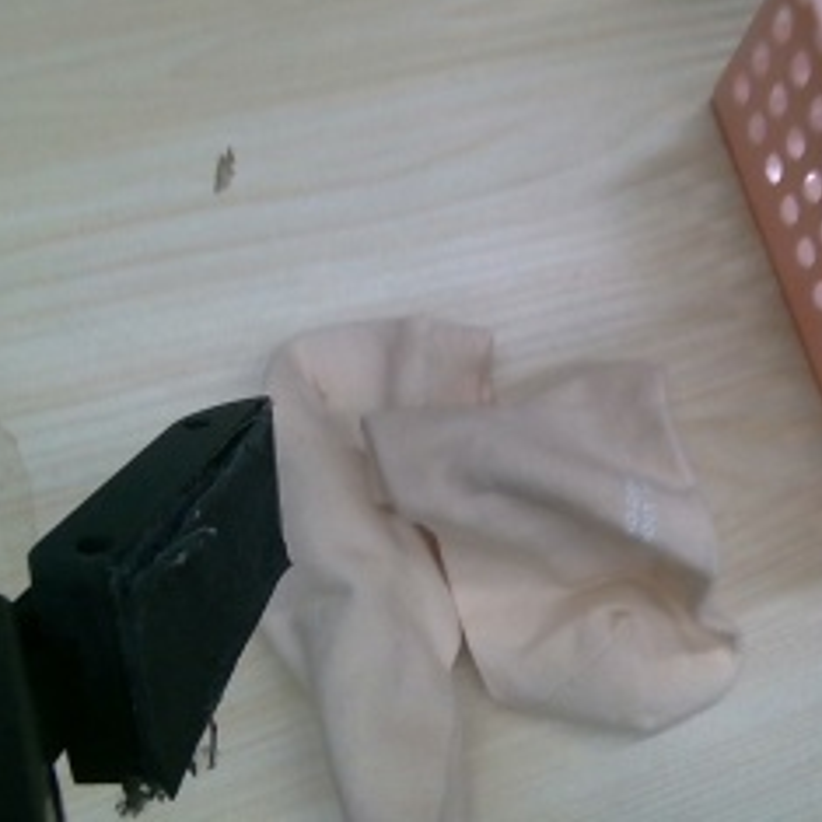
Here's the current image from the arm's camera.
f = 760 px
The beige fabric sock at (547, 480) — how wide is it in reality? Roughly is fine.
My estimate is 76 mm.
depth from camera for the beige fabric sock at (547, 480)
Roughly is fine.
I'd say 206 mm.
